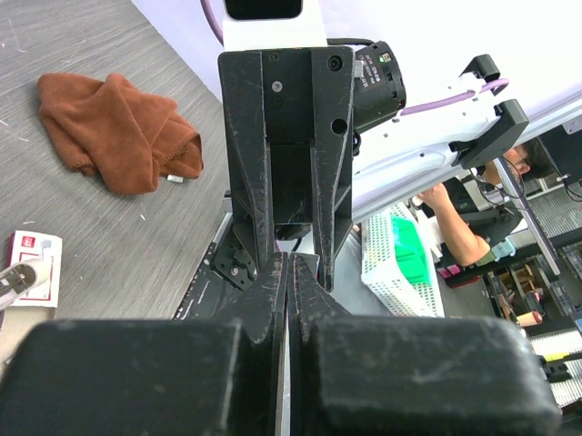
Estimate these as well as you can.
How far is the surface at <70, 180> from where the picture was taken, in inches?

15.2 in

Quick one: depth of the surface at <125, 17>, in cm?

58.6 cm

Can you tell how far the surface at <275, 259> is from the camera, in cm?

13.4 cm

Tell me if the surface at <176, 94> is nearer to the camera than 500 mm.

No

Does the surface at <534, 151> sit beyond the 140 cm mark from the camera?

No

